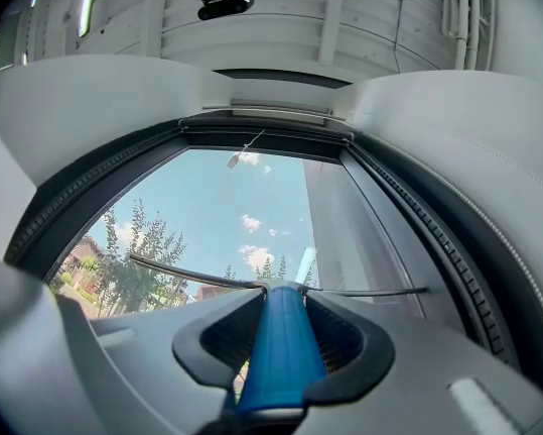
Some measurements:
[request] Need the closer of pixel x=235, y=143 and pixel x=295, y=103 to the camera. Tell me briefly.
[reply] Pixel x=235, y=143, it seems.
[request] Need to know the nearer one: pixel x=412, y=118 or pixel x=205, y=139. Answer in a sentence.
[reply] Pixel x=412, y=118 is closer to the camera.
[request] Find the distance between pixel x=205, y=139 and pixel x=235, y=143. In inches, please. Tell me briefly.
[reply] Somewhere around 5.0 inches.
